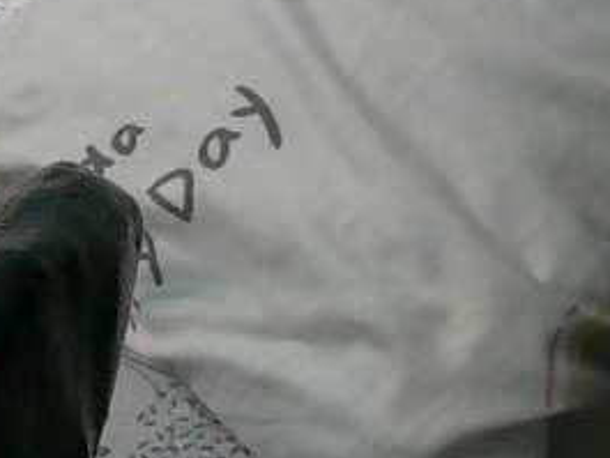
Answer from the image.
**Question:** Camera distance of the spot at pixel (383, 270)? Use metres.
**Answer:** 0.302 metres.

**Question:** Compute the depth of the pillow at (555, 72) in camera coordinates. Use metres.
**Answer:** 0.326 metres.

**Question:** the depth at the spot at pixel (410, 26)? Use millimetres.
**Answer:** 340 millimetres.

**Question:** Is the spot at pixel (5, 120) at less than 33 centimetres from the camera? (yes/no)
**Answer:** No.

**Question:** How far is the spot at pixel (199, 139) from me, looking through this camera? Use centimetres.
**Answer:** 35.2 centimetres.

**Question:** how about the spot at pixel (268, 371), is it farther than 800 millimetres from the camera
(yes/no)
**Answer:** No.

